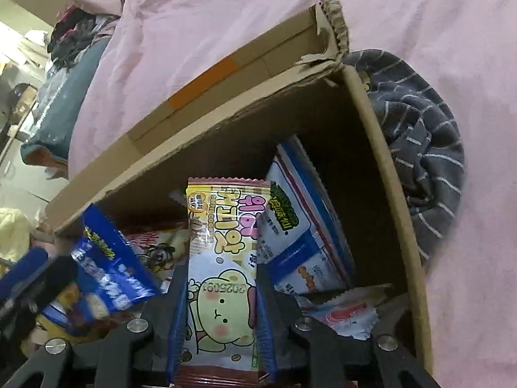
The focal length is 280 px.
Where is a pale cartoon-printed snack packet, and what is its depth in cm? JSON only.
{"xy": [221, 356], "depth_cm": 9.8}
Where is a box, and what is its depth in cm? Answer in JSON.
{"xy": [318, 100], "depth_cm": 10.6}
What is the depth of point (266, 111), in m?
0.112
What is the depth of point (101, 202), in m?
0.183
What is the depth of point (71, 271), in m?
0.148
